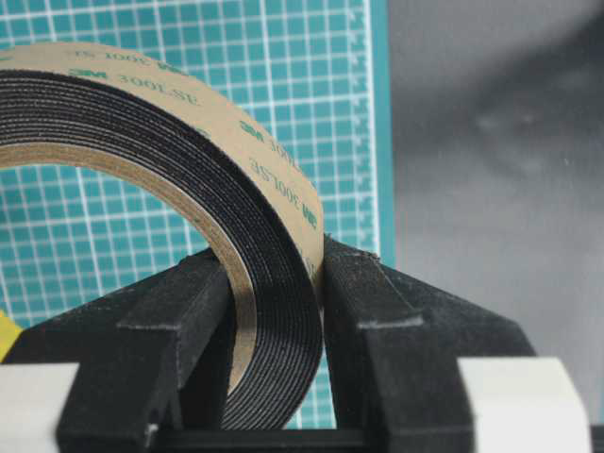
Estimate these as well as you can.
Is it the case that the spot at pixel x=254, y=77 is closer to the camera than the foam at x=189, y=160?
A) No B) Yes
A
Is the distance from the camera to the spot at pixel x=592, y=346 smaller than the distance from the camera to the spot at pixel x=344, y=90?
A) No B) Yes
A
So how far away from us is the spot at pixel x=382, y=251 in this picture?
A) 32.3 cm B) 20.6 cm
A
How far apart, point to point, are the spot at pixel x=592, y=346 and the foam at x=189, y=160?
A) 62.6 cm B) 17.3 cm C) 33.0 cm D) 119.1 cm
C
